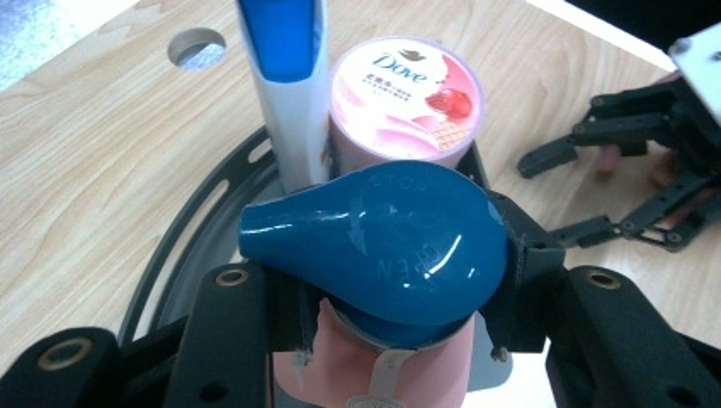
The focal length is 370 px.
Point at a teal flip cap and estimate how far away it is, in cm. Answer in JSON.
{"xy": [383, 247], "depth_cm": 7.5}
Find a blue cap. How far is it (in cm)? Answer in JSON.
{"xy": [284, 77], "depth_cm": 14.5}
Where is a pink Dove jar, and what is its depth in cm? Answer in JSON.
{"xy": [407, 102], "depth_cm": 22.0}
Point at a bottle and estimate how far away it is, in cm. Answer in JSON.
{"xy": [374, 374], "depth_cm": 10.2}
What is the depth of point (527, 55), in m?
0.34
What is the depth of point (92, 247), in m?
0.25
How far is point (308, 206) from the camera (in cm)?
8.0
